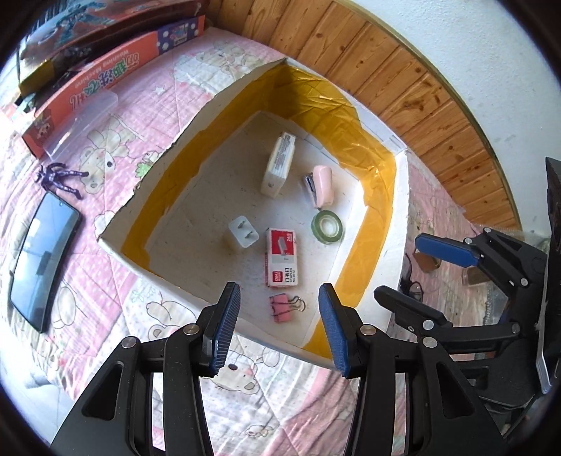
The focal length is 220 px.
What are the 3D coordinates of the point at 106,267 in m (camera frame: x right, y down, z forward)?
(-0.195, 0.040, 0.188)

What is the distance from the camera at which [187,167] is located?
0.200 metres

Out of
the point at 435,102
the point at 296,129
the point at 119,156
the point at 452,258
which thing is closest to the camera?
the point at 452,258

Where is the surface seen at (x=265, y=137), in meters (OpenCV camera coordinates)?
(-0.018, -0.148, 0.315)

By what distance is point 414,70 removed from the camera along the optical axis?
0.326m

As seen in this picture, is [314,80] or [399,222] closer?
[399,222]

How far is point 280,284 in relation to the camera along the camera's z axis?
0.247 metres

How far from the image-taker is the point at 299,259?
0.923 ft

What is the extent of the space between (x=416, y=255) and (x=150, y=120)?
0.533m

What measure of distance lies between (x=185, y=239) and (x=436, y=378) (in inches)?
9.84

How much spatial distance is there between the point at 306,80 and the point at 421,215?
392 mm

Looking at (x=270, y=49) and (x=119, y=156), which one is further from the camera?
(x=270, y=49)

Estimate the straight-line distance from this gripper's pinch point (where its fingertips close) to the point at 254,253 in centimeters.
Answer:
13.4

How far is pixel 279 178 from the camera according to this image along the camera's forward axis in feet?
0.805

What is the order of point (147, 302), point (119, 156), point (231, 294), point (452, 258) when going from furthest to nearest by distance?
point (119, 156), point (147, 302), point (452, 258), point (231, 294)

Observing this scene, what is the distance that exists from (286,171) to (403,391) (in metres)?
0.451

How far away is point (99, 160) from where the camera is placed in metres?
0.210

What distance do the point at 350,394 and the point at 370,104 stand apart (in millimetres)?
649

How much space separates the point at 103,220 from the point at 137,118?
167 millimetres

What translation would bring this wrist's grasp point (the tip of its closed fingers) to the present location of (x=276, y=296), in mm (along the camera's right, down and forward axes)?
(-1, 41, 119)

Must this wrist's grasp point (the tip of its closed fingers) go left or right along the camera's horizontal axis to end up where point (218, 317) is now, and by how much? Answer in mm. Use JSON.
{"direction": "left", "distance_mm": 25}

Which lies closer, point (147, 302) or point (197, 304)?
point (197, 304)

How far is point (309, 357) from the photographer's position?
132 mm

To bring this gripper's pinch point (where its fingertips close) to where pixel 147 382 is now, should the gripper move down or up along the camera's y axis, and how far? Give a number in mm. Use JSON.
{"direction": "down", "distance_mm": 23}

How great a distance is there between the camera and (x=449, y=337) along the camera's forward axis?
0.078 metres

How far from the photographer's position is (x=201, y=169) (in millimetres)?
245

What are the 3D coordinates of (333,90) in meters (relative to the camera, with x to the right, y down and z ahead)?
(0.077, -0.195, 0.245)
